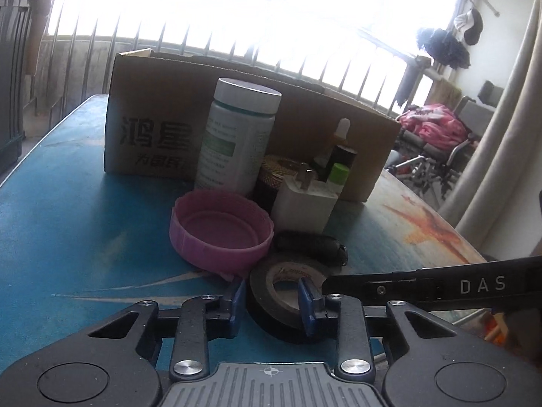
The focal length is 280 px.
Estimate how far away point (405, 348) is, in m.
0.068
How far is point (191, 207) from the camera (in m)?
0.202
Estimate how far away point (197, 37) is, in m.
1.360
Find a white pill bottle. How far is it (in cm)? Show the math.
Location: (237, 136)
Opposite edges: (205, 130), (266, 146)
Apparent size = sqrt((266 - 205)^2 + (146 - 130)^2) = 63 px
Actual size: about 4.8 cm
Depth = focal length * actual size / apparent size = 280 * 4.8 / 63 = 21.3 cm
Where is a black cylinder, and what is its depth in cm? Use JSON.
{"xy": [311, 246], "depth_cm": 20.0}
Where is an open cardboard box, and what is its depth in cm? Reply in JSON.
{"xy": [151, 121], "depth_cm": 21.3}
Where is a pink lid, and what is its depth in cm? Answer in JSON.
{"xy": [222, 231], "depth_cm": 20.4}
